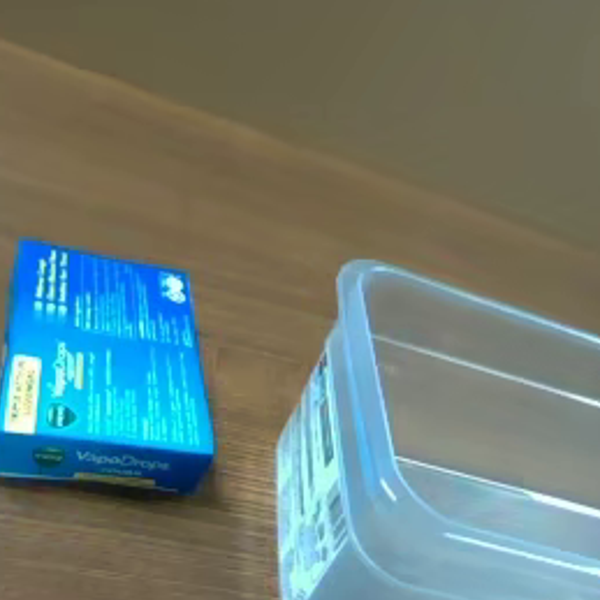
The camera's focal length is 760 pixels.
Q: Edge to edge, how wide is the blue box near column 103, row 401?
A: Measured across, the blue box near column 103, row 401 comes to 7.8 cm.
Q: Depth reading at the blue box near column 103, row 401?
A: The blue box near column 103, row 401 lies at roughly 28.3 cm from the camera.
